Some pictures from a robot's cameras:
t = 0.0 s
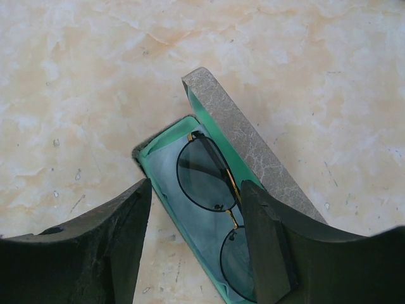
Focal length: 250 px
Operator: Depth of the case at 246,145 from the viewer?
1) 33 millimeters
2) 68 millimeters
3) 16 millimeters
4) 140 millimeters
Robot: 4
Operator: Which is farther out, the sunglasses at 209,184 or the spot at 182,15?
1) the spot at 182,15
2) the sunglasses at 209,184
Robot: 1
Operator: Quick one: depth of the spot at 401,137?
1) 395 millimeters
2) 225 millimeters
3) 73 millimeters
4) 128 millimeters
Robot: 2
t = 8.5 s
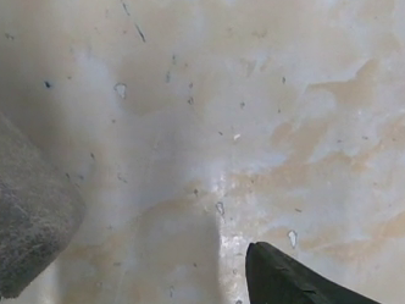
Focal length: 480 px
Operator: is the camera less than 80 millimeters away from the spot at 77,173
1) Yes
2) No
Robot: 2
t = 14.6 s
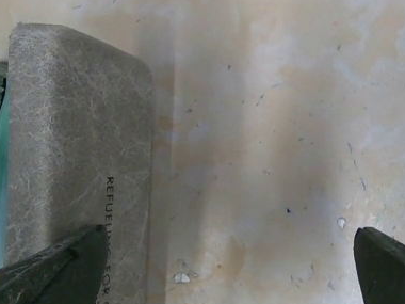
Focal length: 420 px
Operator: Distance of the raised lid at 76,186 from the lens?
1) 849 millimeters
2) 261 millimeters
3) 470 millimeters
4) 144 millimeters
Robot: 4
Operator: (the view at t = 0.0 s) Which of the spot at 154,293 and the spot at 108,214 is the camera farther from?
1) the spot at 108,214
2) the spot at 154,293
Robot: 2
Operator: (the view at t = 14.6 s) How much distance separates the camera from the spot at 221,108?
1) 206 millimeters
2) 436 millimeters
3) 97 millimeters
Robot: 1
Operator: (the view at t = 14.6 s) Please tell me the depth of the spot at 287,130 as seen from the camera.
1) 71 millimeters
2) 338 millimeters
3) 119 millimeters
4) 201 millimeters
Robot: 4
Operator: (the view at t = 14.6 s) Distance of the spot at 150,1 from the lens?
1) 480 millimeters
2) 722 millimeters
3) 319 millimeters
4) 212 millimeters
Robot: 4
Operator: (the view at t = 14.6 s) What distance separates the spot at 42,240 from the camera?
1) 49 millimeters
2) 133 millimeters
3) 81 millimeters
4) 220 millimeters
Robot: 2
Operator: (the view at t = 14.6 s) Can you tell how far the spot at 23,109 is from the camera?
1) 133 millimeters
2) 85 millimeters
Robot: 1
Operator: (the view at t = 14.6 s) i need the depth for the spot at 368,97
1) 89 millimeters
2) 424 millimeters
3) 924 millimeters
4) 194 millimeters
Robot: 4
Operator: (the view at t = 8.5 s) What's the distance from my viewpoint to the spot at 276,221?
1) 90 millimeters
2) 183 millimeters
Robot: 2
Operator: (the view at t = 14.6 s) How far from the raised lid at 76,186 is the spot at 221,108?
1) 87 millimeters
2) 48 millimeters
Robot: 1
